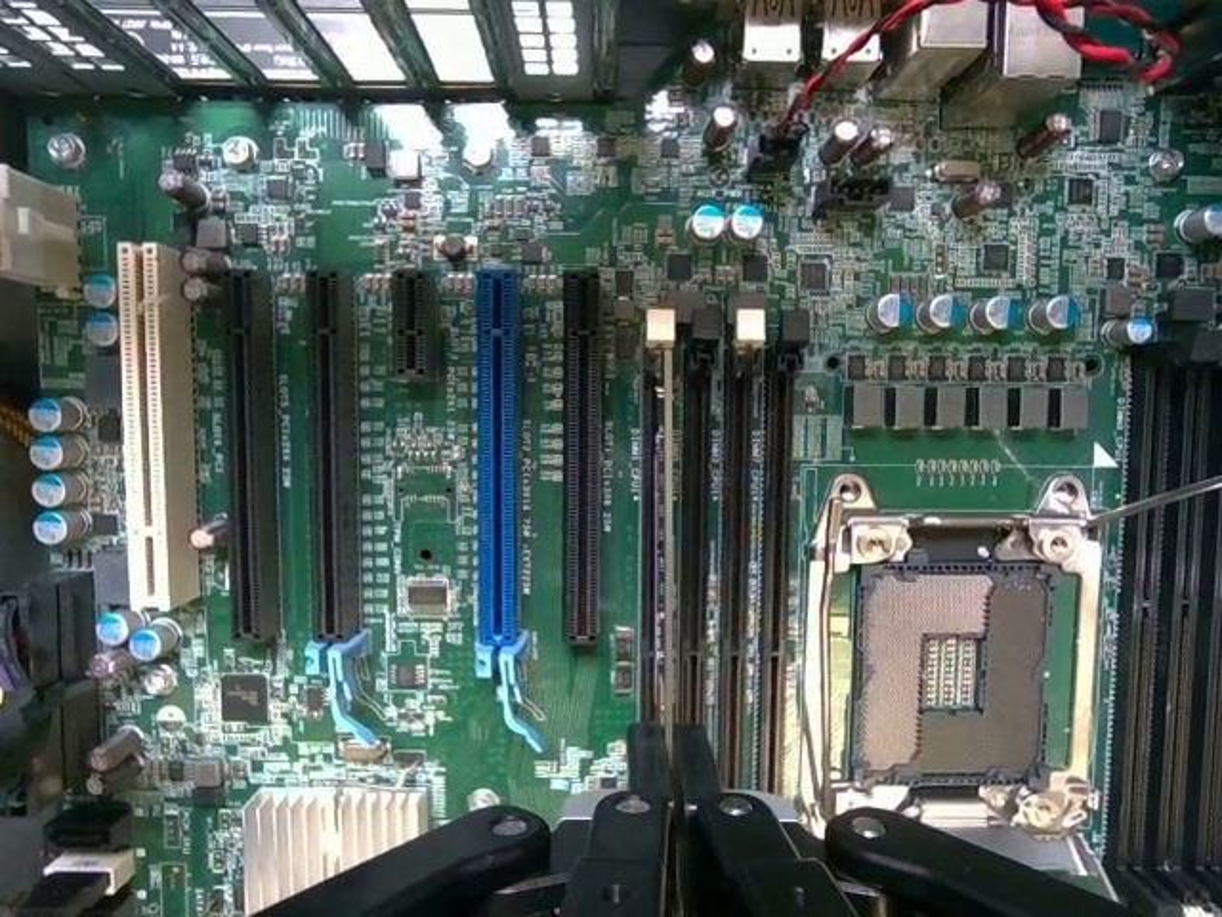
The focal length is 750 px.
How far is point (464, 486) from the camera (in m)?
0.191
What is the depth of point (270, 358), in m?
0.186
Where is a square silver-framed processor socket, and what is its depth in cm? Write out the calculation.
Pixel: (949, 648)
Edges: (802, 653), (1094, 656)
Size in pixels = sqrt((1094 - 802)^2 + (656 - 653)^2) = 292 px
Physical size: about 7.8 cm
Distance from the camera = focal length * physical size / size in pixels = 750 * 7.8 / 292 = 20.0 cm
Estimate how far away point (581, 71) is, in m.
0.169
